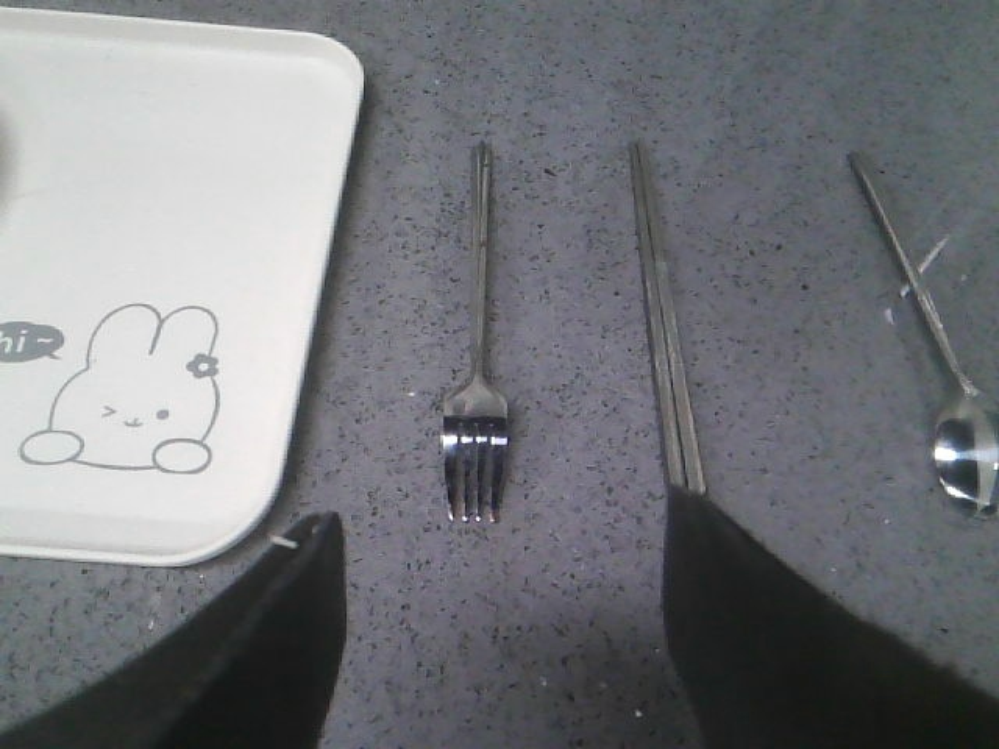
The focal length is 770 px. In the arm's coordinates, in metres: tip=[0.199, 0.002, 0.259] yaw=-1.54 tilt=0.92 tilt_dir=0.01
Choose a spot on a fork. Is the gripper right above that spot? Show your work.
Fork: at (473, 436)
Where the gripper would land: (508, 714)
Offset right in the image: about -0.010 m
Offset up in the image: about 0.091 m
Image right, in the arm's axes = (cos(yaw), sin(yaw)) = (cos(-1.54), sin(-1.54)) = (0.031, -1.000)
Image up, in the arm's axes = (-sin(yaw), cos(yaw)) = (1.000, 0.031)
Move = offset right * image right + offset up * image up = -0.010 * (0.031, -1.000) + 0.091 * (1.000, 0.031) = (0.091, 0.013) m
New position = tip + move = (0.199, 0.002) + (0.091, 0.013) = (0.290, 0.015) m
Distance to move = sqrt(0.091^2 + 0.013^2) = 0.092 m
Lined up (within 0.02 m)? 0.092 >= 0.02, so no
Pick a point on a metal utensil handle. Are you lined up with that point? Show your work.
Metal utensil handle: at (862, 167)
Where the gripper would land: (508, 714)
Offset right in the image: about 0.176 m
Offset up in the image: about 0.239 m
Image right, in the arm's axes = (cos(yaw), sin(yaw)) = (cos(-1.54), sin(-1.54)) = (0.031, -1.000)
Image up, in the arm's axes = (-sin(yaw), cos(yaw)) = (1.000, 0.031)
Move = offset right * image right + offset up * image up = 0.176 * (0.031, -1.000) + 0.239 * (1.000, 0.031) = (0.244, -0.169) m
New position = tip + move = (0.199, 0.002) + (0.244, -0.169) = (0.443, -0.167) m
Distance to move = sqrt(0.244^2 + (-0.169)^2) = 0.297 m
Lined up (within 0.02 m)? 0.297 >= 0.02, so no
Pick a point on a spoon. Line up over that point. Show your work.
Spoon: at (965, 443)
Where the gripper would land: (508, 714)
Offset right in the image: about 0.175 m
Offset up in the image: about 0.091 m
Image right, in the arm's axes = (cos(yaw), sin(yaw)) = (cos(-1.54), sin(-1.54)) = (0.031, -1.000)
Image up, in the arm's axes = (-sin(yaw), cos(yaw)) = (1.000, 0.031)
Move = offset right * image right + offset up * image up = 0.175 * (0.031, -1.000) + 0.091 * (1.000, 0.031) = (0.096, -0.172) m
New position = tip + move = (0.199, 0.002) + (0.096, -0.172) = (0.295, -0.170) m
Distance to move = sqrt(0.096^2 + (-0.172)^2) = 0.197 m
Lined up before the move (within 0.02 m)? 0.197 >= 0.02, so no
